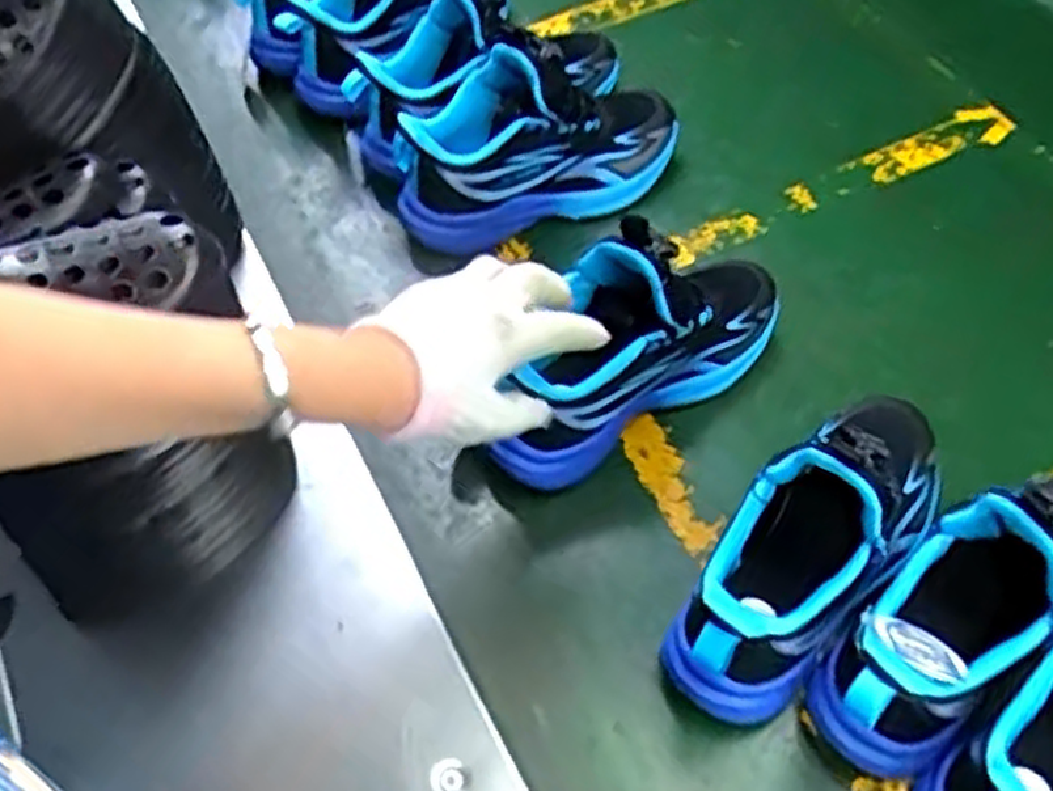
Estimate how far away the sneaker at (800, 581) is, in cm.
58.5
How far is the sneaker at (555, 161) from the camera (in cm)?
79.7
